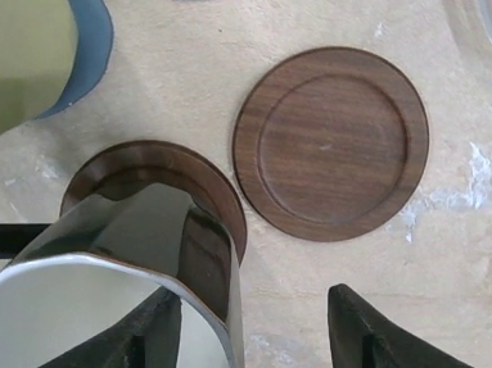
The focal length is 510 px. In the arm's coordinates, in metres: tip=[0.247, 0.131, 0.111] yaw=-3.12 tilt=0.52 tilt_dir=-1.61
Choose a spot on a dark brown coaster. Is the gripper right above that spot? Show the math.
Dark brown coaster: at (330, 144)
Going straight down, the gripper lands at: (249, 199)
Error right in the picture ≈ 0.038 m
Error up in the picture ≈ 0.026 m
Picture right, in the arm's axes = (cos(yaw), sin(yaw)) = (cos(-3.12), sin(-3.12)) = (-1.000, -0.022)
Picture up, in the arm's axes = (-sin(yaw), cos(yaw)) = (0.022, -1.000)
Move = error right × picture right + error up × picture up = 0.038 × (-1.000, -0.022) + 0.026 × (0.022, -1.000) = (-0.037, -0.027) m
New position = tip + move = (0.247, 0.131) + (-0.037, -0.027) = (0.210, 0.104) m
Distance to move = √((-0.037)² + (-0.027)²) = 0.046 m
Lined up (within 0.02 m)? 0.046 ≥ 0.02, so no
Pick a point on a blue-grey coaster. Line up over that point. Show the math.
Blue-grey coaster: at (93, 21)
Going straight down, the gripper lands at: (249, 199)
Error right in the picture ≈ -0.065 m
Error up in the picture ≈ 0.079 m
Picture right, in the arm's axes = (cos(yaw), sin(yaw)) = (cos(-3.12), sin(-3.12)) = (-1.000, -0.022)
Picture up, in the arm's axes = (-sin(yaw), cos(yaw)) = (0.022, -1.000)
Move = error right × picture right + error up × picture up = -0.065 × (-1.000, -0.022) + 0.079 × (0.022, -1.000) = (0.067, -0.078) m
New position = tip + move = (0.247, 0.131) + (0.067, -0.078) = (0.314, 0.053) m
Distance to move = √(0.067² + (-0.078)²) = 0.103 m
Lined up to begin with (within 0.02 m)? 0.103 ≥ 0.02, so no
